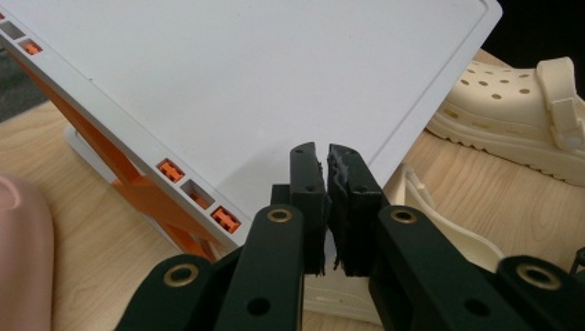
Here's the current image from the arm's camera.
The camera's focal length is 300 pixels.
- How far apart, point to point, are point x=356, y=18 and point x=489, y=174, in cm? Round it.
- Best guess: 28 cm.
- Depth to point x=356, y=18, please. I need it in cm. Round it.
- About 17 cm from the camera.
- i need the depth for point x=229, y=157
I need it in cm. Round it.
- Its depth is about 11 cm.
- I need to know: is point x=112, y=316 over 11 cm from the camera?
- yes
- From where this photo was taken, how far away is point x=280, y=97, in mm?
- Roughly 132 mm.
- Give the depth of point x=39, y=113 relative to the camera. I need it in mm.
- The camera is 298 mm from point x=39, y=113.
